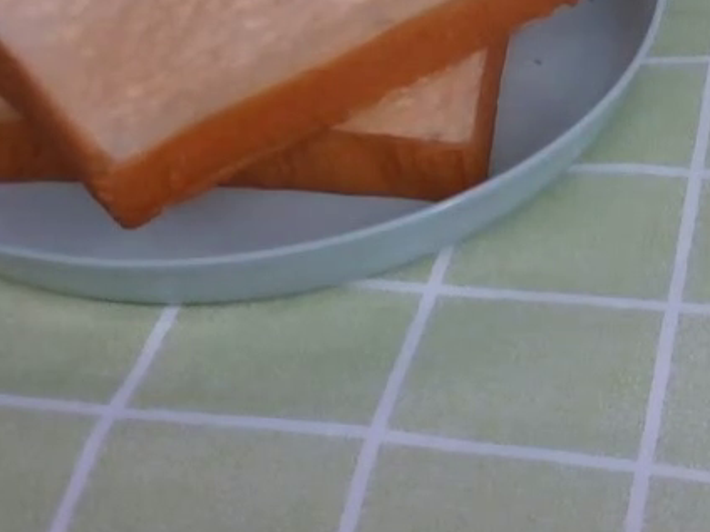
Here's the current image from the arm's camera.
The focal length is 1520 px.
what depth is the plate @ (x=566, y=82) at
Looks like 33.2 cm.
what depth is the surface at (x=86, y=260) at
Looks like 30.0 cm.
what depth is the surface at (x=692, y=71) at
Looks like 33.7 cm.
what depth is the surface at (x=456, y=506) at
Looks like 26.2 cm.
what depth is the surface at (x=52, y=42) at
Looks like 31.5 cm.
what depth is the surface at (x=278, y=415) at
Looks like 28.2 cm.
